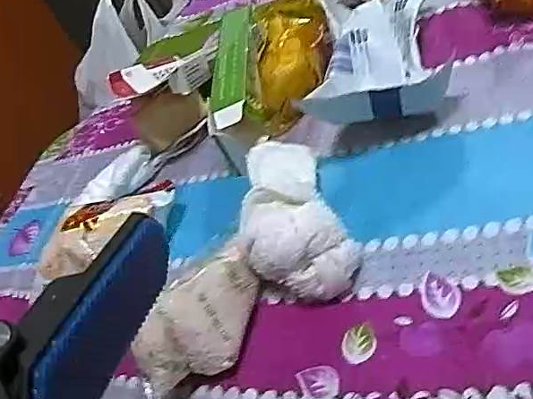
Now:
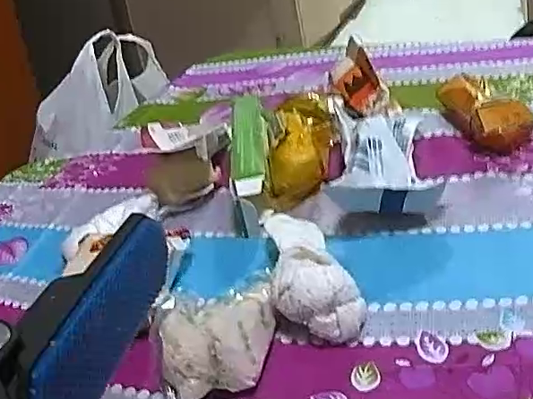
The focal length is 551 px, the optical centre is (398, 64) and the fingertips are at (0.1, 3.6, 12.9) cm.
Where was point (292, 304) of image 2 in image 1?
[259, 262]
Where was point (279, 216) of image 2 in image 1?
[269, 145]
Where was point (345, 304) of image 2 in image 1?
[324, 253]
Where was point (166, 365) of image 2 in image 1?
[135, 354]
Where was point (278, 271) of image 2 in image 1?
[243, 222]
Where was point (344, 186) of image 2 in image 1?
[322, 97]
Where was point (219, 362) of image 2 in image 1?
[183, 346]
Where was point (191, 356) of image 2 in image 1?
[151, 343]
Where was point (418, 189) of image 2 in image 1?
[413, 84]
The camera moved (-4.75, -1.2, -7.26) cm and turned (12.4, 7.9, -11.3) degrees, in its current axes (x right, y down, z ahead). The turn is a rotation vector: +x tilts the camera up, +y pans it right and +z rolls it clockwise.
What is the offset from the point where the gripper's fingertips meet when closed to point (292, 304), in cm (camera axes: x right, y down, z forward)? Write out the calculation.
In image 1: (259, 262)
Lens distortion: large, but it mostly cancels out here
Corrected for the turn = (259, 262) rotated by (-12.4, -7.9, 11.3) degrees = (98, 379)
Shift in x = 98 - 292 = -194 px
Pixels from centre = 98 - 398 = -300 px
Depth = (focal length · move right - pixels from centre · move ahead) / shift = (551 · (-4.75) - (-300) · (-7.26)) / (-194) = (-2617.25 - 2178) / (-194) = -4795.25 / (-194) = 24.7 cm
Right of the camera ≈ -5.2 cm
Down from the camera ≈ 11.7 cm
Offset = (right, down, depth) - fingertips = (-5.2, 11.7, 24.7) - (0.1, 3.6, 12.9) = (-5.3, 8.1, 11.8) cm
If I closed now, would that point be between the fingertips? no
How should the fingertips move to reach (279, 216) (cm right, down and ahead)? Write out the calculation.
In image 1: (269, 145)
Lens distortion: small
Corrected for the turn = (269, 145) rotated by (-12.4, -7.9, 11.3) degrees = (149, 241)
Shift in x = 149 - 279 = -130 px
Pixels from centre = 149 - 398 = -249 px
Depth = (focal length · move right - pixels from centre · move ahead) / shift = (551 · (-4.75) - (-249) · (-7.26)) / (-130) = (-2617.25 - 1807.74) / (-130) = -4424.99 / (-130) = 34.0 cm
Right of the camera ≈ -7.6 cm
Down from the camera ≈ 9.8 cm
Offset = (right, down, depth) - fingertips = (-7.6, 9.8, 34.0) - (0.1, 3.6, 12.9) = (-7.7, 6.2, 21.1) cm
If I closed now, would that point be between the fingertips? no
